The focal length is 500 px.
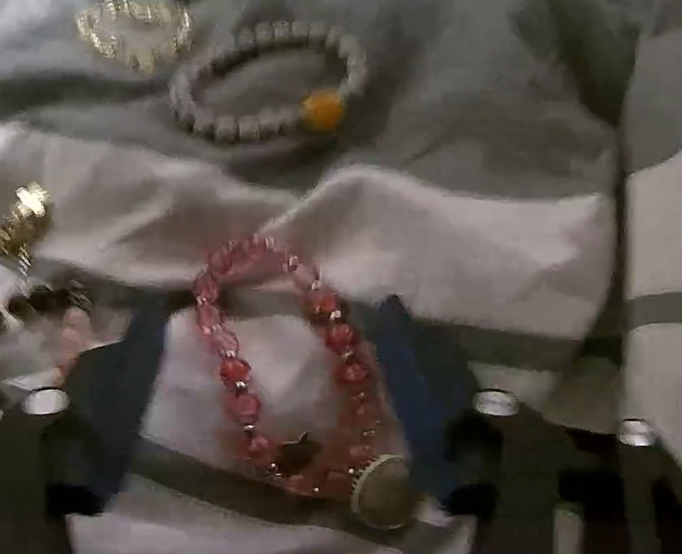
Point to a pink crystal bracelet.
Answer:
(290, 376)

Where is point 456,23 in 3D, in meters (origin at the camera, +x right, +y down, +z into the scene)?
(0.051, -0.102, 0.184)

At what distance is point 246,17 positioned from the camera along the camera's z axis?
0.588ft

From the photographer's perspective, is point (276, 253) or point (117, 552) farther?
point (276, 253)

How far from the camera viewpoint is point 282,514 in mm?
110

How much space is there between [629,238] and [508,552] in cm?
11.4

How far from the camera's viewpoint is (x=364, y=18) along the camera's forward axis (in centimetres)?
18.7

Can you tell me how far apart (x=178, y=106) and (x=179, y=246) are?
5.5 cm

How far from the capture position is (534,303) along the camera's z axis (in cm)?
12.8

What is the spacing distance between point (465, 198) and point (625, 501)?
104mm

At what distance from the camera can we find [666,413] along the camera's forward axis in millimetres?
105

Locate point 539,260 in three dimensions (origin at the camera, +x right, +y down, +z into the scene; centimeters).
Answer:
(5.5, -0.3, 13.2)

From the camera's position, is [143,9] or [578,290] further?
[143,9]

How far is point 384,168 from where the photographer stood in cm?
16.1

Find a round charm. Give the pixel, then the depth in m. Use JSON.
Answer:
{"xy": [382, 493], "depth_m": 0.115}

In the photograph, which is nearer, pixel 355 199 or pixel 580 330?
pixel 580 330

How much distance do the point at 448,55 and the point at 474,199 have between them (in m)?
0.07

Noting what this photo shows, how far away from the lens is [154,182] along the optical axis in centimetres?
14.3

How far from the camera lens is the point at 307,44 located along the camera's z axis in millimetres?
178
